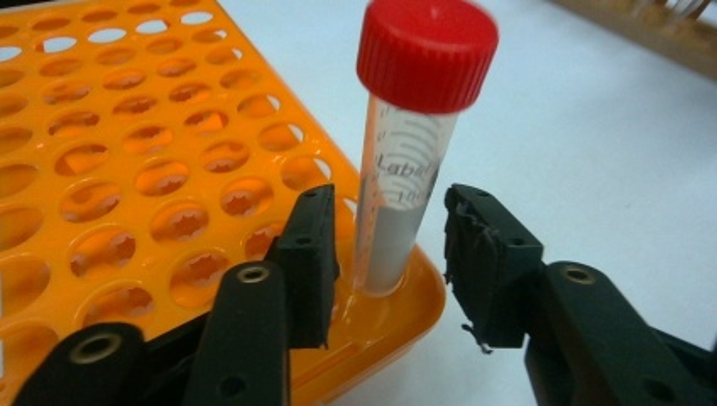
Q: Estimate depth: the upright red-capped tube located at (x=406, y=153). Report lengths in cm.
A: 6.4 cm
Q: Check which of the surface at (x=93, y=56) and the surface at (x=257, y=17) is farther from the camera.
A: The surface at (x=257, y=17)
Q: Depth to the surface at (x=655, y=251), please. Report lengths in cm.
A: 18.1 cm
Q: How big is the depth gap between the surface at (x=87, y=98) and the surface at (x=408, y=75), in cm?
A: 10.1 cm
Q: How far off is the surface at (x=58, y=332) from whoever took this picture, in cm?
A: 9.4 cm
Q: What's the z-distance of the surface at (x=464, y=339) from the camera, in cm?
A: 14.7 cm
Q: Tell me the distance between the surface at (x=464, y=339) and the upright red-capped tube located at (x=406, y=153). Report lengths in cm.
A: 11.0 cm
